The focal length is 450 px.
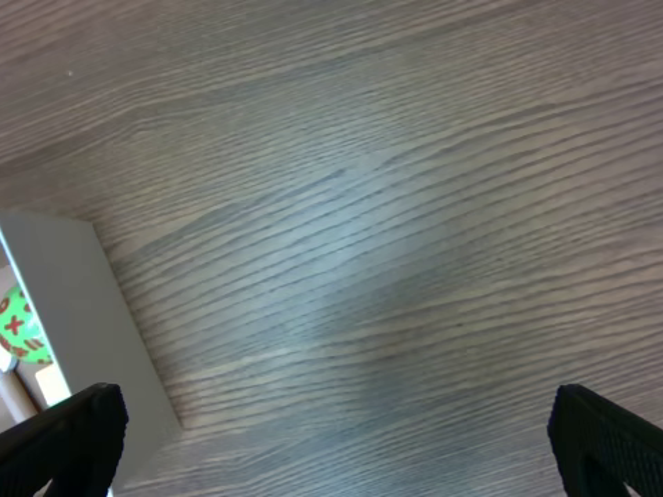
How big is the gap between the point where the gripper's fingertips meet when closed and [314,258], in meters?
0.260

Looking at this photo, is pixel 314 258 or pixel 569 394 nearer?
pixel 569 394

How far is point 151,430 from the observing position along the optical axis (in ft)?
1.028

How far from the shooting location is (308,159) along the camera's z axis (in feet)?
1.170

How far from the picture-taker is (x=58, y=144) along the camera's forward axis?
371 millimetres

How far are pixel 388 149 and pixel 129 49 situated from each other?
23.2 centimetres

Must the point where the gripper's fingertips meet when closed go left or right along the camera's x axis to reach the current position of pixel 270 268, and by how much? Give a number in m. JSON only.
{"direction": "left", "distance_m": 0.048}

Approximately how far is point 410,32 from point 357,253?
0.595 feet

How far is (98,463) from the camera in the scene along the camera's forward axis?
8.7 centimetres

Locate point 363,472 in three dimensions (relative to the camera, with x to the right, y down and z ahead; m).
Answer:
(0.025, 0.173, 0.344)

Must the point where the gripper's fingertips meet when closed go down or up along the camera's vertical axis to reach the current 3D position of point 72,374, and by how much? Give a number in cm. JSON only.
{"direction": "down", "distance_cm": 4.0}

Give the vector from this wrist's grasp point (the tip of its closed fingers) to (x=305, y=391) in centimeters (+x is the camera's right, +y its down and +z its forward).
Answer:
(-1.9, 7.7, 25.5)

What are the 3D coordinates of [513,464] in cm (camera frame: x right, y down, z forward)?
(13.7, 16.3, 33.7)

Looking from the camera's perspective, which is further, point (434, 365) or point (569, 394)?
point (434, 365)

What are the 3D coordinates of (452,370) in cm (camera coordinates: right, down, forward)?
(9.2, 9.3, 34.3)

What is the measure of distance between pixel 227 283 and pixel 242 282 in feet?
0.041

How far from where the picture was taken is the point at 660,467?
0.063m

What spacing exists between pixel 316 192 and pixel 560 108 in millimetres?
200

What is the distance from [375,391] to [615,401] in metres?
0.180

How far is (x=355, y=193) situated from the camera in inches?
13.90

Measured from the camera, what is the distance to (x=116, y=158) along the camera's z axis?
1.205 feet

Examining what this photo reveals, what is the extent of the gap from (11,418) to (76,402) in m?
0.369

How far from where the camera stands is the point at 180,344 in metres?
0.358

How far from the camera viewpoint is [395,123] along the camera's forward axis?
353 mm
